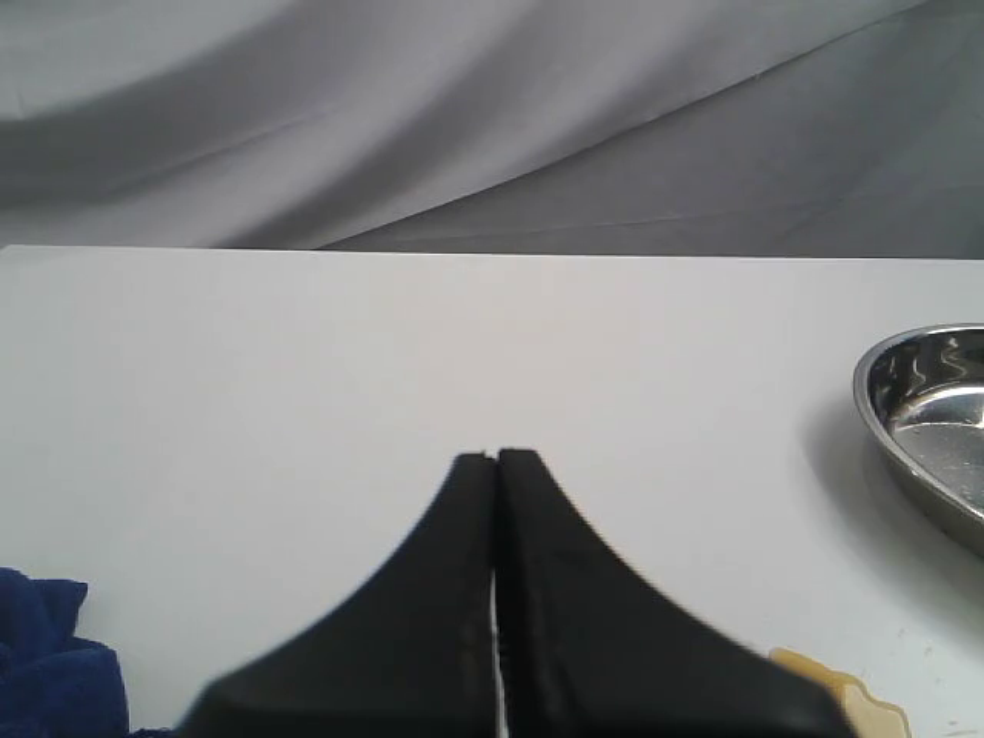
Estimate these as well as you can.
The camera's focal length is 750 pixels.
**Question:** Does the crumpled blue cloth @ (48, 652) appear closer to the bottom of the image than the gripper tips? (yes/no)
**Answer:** yes

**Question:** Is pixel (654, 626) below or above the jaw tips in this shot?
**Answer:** below

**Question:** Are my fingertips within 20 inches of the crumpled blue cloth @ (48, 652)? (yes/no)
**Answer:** yes

